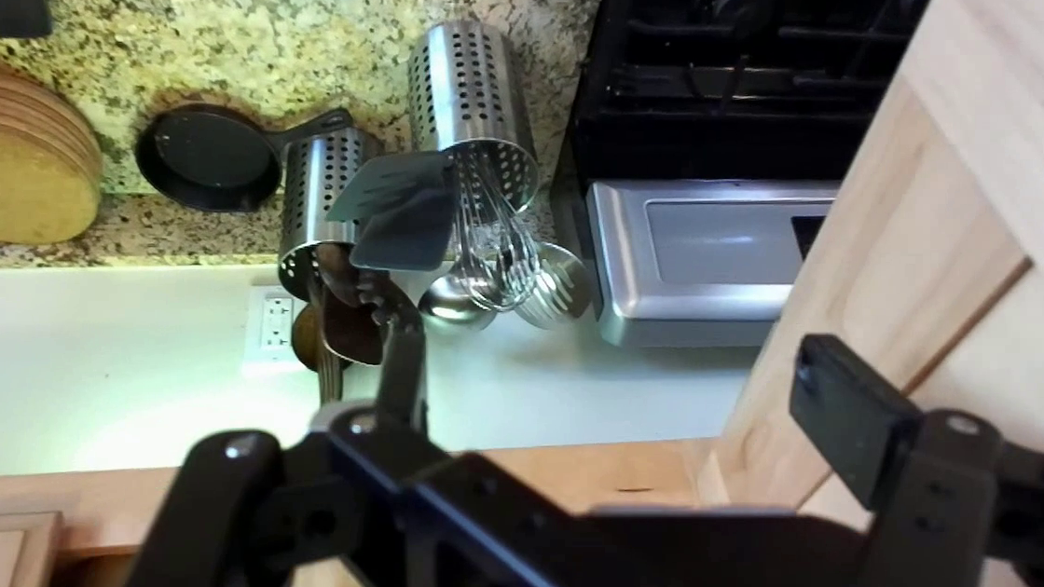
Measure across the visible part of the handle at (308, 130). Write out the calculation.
Real size ~ 9.9 cm
Endpoints: (270, 144), (350, 116)
Size in pixels = sqrt((350 - 270)**2 + (144 - 116)**2) = 85 px
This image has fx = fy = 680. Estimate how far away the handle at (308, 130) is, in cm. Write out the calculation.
Depth = focal length * real size / size in pixels = 680 * 9.9 / 85 = 79.2 cm
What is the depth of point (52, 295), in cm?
77.2
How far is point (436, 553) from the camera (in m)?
0.096
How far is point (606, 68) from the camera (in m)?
0.745
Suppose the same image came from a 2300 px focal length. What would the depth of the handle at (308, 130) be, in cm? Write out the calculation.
Depth = focal length * real size / size in pixels = 2300 * 9.9 / 85 = 267.9 cm
